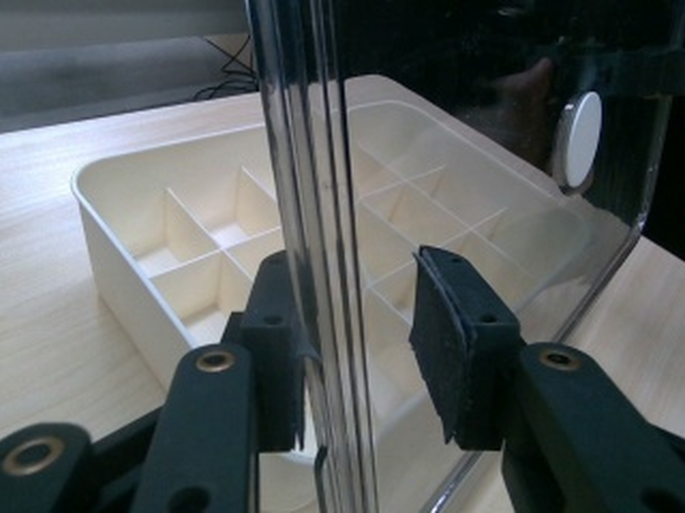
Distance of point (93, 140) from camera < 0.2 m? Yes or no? No
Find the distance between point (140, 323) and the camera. Approximately 0.221 m
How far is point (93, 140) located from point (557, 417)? Approximately 0.404 m
